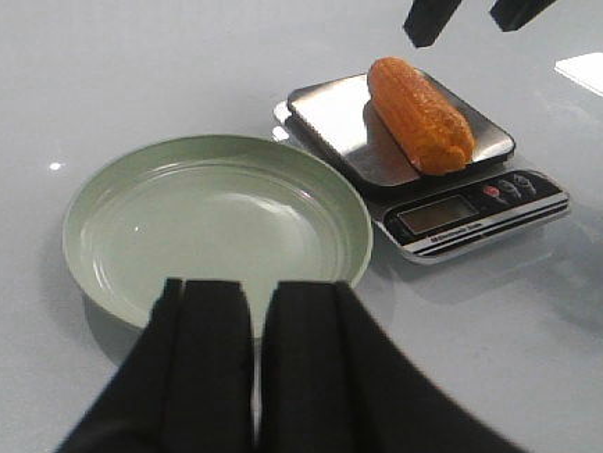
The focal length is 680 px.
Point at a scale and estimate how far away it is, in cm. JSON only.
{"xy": [435, 217], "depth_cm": 46.1}
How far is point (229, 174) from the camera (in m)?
0.509
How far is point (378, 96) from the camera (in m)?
0.519
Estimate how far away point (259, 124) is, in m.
0.587
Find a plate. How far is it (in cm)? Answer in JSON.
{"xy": [253, 213], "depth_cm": 47.8}
